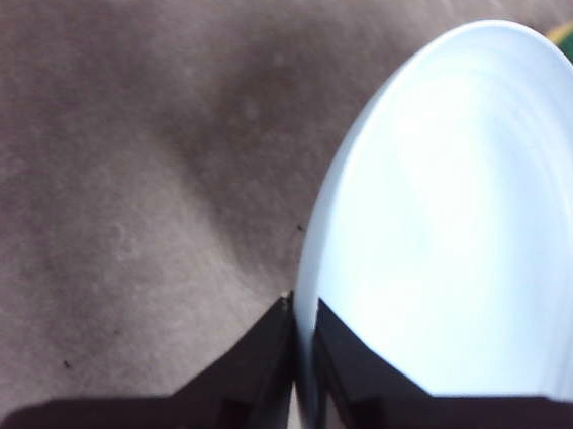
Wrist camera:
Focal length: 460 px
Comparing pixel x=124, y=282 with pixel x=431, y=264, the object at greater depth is pixel x=124, y=282.
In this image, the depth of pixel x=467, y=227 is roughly 20 cm.
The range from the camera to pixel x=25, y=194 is 25 cm.
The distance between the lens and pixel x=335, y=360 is 9 cm.
